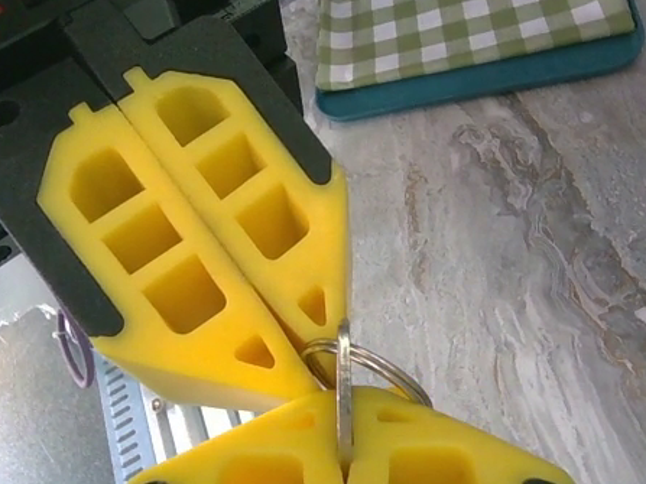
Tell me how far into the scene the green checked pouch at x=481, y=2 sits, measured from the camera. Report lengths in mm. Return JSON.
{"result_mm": 556}
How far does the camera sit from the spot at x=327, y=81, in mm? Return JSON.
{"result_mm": 572}
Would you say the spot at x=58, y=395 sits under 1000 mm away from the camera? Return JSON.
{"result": true}
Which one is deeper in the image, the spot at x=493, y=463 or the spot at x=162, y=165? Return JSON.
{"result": "spot at x=162, y=165"}
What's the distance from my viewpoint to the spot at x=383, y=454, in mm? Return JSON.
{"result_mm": 71}
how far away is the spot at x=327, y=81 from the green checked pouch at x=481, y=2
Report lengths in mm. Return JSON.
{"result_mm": 178}
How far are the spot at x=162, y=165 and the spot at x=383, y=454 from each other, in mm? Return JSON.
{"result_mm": 59}
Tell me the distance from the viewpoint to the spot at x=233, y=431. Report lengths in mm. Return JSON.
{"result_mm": 78}
